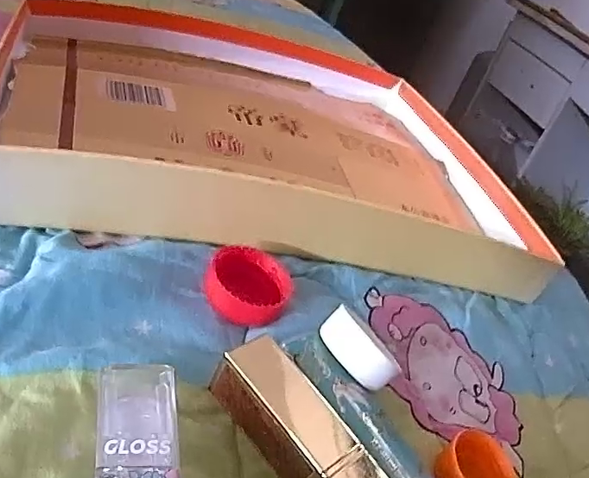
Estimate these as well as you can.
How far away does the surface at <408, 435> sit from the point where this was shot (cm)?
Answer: 17.5 cm
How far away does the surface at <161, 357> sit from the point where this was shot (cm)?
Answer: 15.6 cm
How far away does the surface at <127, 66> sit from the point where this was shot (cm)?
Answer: 32.4 cm
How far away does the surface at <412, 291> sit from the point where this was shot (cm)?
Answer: 24.4 cm
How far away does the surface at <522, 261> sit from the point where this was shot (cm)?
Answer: 27.0 cm
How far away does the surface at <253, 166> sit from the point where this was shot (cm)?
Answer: 27.0 cm
